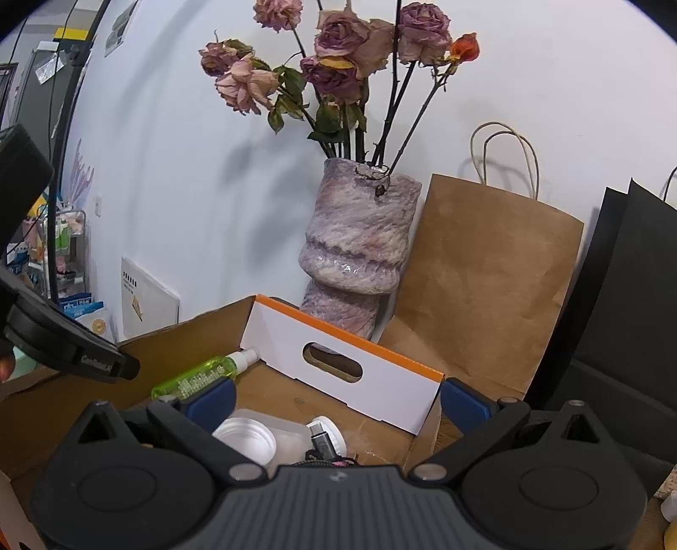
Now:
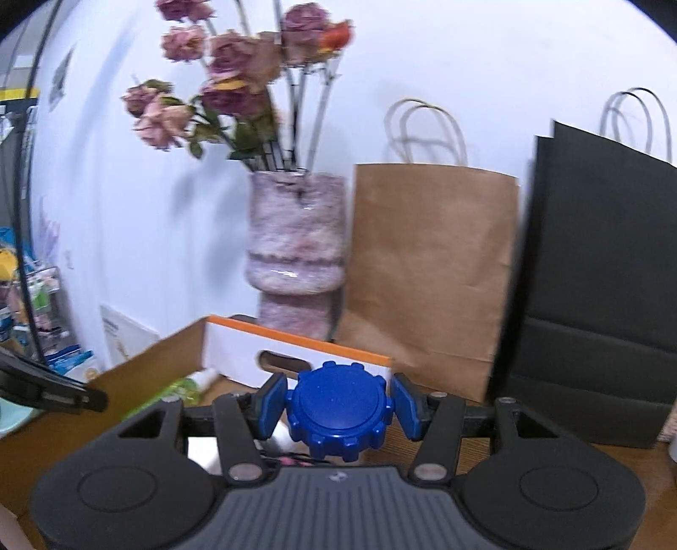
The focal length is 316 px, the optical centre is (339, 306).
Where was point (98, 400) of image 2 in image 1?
[131, 368]
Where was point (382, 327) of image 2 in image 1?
[428, 340]
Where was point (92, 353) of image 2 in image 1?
[103, 305]
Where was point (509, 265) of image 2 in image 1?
[561, 306]
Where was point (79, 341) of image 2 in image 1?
[91, 290]
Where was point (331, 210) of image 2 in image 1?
[404, 213]
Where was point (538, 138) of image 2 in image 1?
[607, 190]
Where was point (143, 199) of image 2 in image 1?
[193, 160]
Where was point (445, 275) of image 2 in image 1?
[502, 302]
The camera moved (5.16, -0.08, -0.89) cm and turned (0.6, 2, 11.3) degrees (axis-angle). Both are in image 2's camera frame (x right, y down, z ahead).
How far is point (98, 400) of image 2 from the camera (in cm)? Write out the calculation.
Same point in image 1: (131, 368)
Lens distortion: too large to triangulate
Depth ≈ 20.7 cm
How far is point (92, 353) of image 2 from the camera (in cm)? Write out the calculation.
Same point in image 1: (103, 305)
Lens distortion: too large to triangulate
Depth ≈ 110.3 cm
